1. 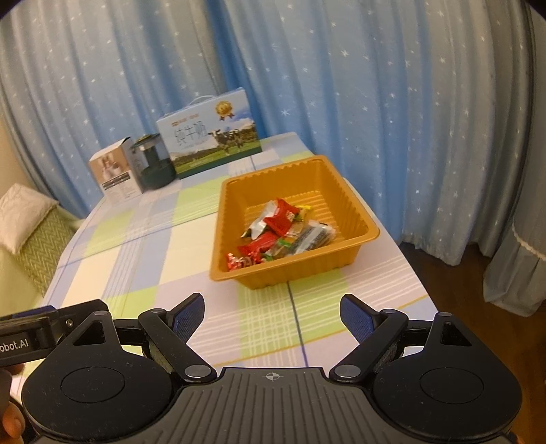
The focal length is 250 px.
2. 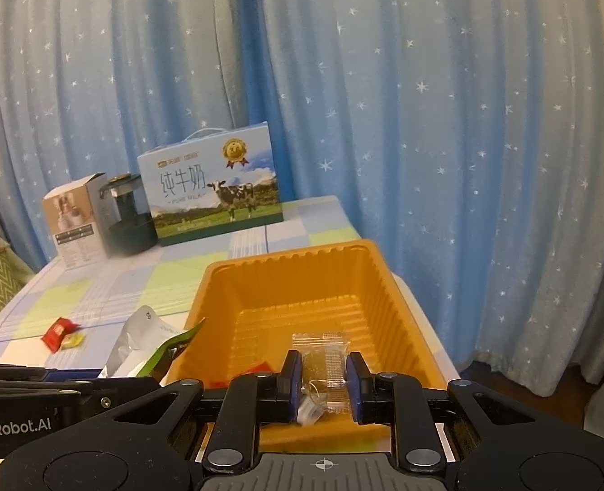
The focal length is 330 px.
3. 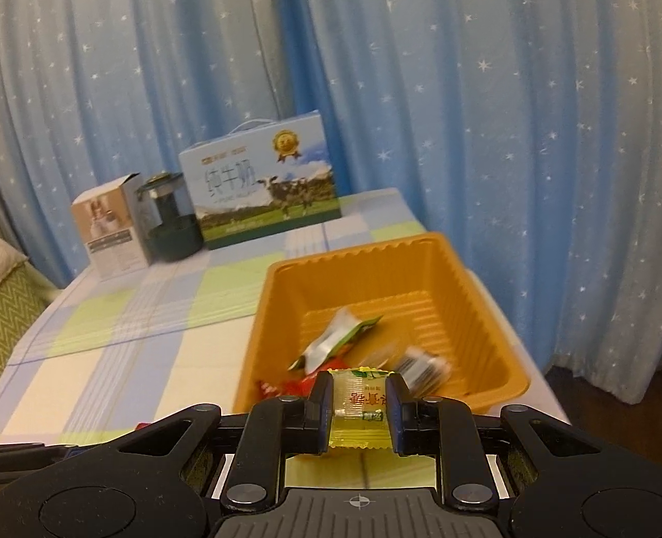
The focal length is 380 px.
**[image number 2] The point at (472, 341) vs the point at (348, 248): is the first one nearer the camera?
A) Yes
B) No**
B

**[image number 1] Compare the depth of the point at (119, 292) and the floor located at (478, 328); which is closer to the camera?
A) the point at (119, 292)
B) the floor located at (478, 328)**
A

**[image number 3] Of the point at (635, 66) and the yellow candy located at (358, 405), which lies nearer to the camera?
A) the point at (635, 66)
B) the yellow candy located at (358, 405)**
B

